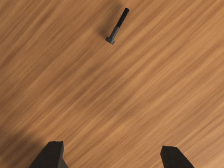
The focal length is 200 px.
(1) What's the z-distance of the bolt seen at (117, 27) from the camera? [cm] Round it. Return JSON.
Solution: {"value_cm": 12}
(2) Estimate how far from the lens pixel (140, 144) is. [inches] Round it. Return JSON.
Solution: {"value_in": 6}
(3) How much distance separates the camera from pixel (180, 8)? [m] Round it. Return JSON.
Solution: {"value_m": 0.12}
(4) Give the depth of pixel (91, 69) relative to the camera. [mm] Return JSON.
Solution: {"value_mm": 127}
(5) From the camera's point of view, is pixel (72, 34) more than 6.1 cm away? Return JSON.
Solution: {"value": true}
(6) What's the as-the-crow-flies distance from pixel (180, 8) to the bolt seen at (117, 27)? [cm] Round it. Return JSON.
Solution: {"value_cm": 4}
